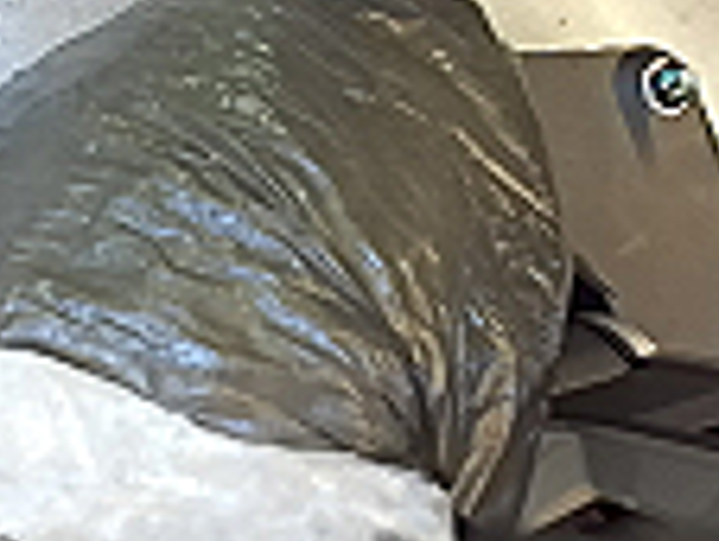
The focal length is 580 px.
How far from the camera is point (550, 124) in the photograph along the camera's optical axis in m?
0.548

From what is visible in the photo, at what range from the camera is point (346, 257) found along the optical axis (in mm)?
151

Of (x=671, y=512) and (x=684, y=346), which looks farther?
(x=684, y=346)

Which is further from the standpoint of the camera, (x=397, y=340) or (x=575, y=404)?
(x=575, y=404)

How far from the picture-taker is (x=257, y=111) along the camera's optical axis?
17.5 cm

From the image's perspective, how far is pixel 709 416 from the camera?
28.4cm

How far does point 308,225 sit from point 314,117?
44mm

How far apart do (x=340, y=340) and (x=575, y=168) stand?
1.550 feet

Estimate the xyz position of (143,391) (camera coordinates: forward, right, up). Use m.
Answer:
(0.129, -0.050, -0.028)

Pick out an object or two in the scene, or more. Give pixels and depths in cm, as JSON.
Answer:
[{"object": "trash bag", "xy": [289, 206], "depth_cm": 15.5}]

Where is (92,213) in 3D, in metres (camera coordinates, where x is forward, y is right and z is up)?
(0.150, -0.072, 0.015)

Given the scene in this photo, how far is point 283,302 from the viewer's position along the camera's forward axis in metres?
0.139

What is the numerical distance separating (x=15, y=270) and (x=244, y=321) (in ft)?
0.206

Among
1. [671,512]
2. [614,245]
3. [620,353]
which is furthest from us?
[614,245]

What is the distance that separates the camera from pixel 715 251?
58.8 centimetres

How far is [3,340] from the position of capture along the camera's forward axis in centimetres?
13.4

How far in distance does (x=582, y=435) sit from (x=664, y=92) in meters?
0.441

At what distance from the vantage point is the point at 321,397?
0.131m
